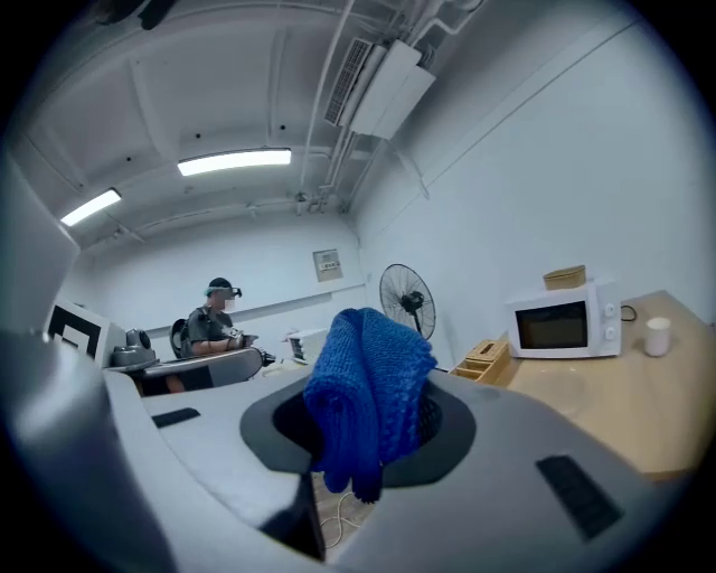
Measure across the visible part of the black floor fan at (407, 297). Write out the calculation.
Actual size ≈ 65.3 cm
Edge pixels: (380, 281), (434, 314)
Size in pixels = √((434 - 380)² + (314 - 281)²) = 63 px
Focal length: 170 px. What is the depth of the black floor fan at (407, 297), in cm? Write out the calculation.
Depth = focal length · actual size / size in pixels = 170 · 65.3 / 63 = 176.2 cm
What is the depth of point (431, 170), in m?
1.610
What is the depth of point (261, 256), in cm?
270.9
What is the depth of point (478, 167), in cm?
114.8
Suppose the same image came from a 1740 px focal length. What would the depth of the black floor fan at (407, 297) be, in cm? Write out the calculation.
Depth = focal length · actual size / size in pixels = 1740 · 65.3 / 63 = 1803.5 cm
